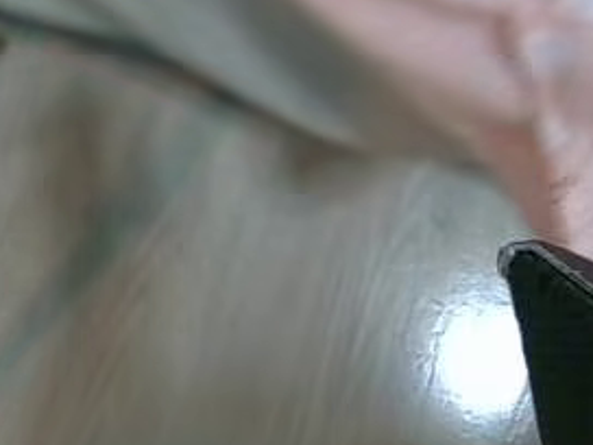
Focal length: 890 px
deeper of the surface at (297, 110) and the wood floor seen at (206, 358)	wood floor seen at (206, 358)
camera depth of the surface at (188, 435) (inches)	24.6
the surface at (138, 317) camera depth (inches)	25.1
